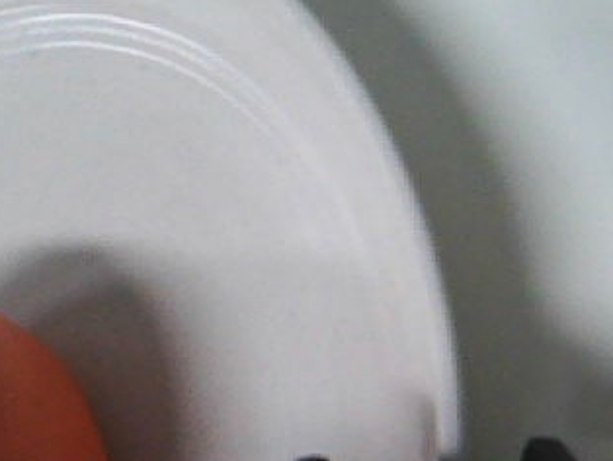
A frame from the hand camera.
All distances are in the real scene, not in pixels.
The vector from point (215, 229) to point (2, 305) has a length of 49 mm.
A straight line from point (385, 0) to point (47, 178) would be 76 mm long.
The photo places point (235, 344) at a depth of 168 mm.
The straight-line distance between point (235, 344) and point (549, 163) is 62 mm.
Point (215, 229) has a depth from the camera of 174 mm.
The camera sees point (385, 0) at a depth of 165 mm.
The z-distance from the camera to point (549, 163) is 145 mm.
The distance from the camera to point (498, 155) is 150 mm.
